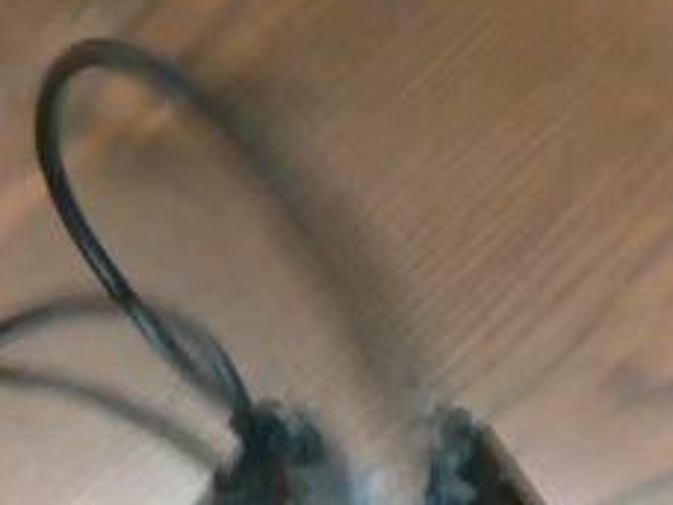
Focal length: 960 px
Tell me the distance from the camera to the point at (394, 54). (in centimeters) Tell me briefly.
Roughly 36.5 centimetres from the viewpoint.
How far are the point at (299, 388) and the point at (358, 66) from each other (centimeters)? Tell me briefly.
Looks like 12.4 centimetres.
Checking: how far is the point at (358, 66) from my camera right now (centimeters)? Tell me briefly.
36.3 centimetres.
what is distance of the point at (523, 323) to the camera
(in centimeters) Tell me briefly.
Close to 37.8 centimetres.
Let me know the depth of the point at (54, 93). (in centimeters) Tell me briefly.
Roughly 34.8 centimetres.
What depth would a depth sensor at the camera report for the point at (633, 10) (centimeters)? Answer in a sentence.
It's about 37.7 centimetres away.
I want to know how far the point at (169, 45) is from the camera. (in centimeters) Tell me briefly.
Around 35.3 centimetres.
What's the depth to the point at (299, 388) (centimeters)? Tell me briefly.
Looks like 36.7 centimetres.
